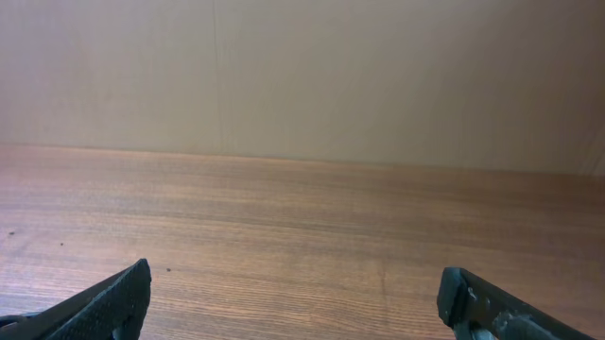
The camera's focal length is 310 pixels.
Depth to pixel 233,299, please. Roughly is fine. Write numbers in words.
three hundred sixteen millimetres
Can you measure the pale wall seen at 302,76 to pixel 294,82? Roughly is fine. Write numbers in words.
nineteen millimetres
The pale wall seen at 302,76: less than 300 millimetres from camera? Answer yes or no.
no
